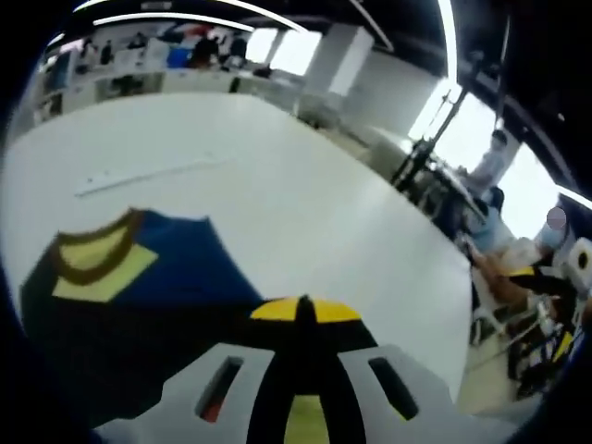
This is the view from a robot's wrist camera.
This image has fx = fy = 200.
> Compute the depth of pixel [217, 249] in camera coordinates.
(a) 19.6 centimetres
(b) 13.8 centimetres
(a)
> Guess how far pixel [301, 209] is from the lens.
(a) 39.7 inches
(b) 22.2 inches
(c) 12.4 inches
(c)
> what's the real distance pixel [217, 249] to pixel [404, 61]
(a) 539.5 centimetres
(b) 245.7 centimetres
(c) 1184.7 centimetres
(a)
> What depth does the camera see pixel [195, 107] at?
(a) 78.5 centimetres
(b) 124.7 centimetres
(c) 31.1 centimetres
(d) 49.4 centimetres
(d)
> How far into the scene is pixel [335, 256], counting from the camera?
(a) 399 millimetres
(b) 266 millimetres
(b)
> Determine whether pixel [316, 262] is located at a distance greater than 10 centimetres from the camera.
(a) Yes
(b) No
(a)
